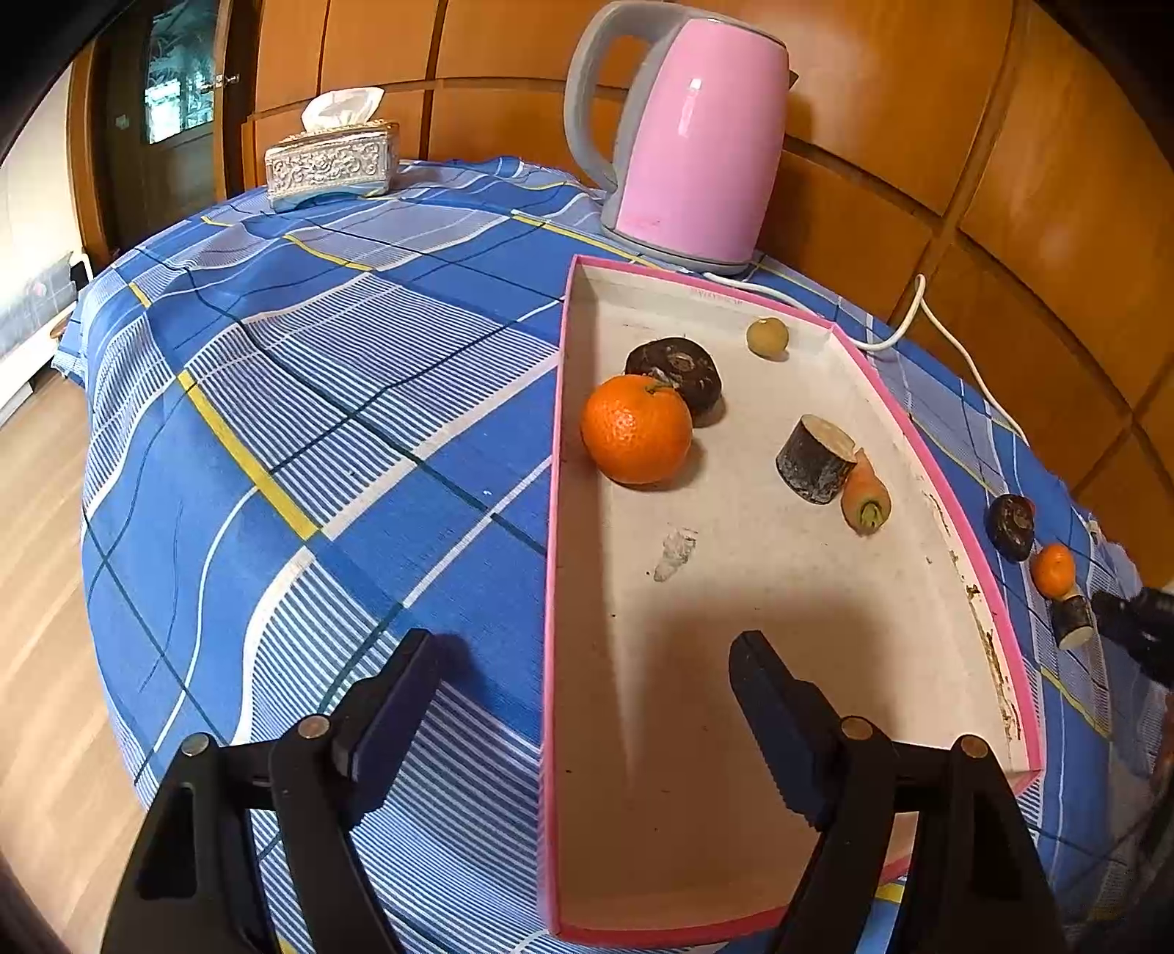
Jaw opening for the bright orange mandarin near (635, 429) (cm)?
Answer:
3.9 cm
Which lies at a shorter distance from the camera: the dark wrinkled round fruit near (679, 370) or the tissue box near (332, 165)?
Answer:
The dark wrinkled round fruit
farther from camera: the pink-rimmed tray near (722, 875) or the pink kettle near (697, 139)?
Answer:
The pink kettle
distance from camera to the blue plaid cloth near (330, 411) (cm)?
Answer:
16.9 cm
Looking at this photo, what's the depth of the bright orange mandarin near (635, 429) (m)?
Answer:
0.145 m
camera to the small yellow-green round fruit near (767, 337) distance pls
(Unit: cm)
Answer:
24.7 cm
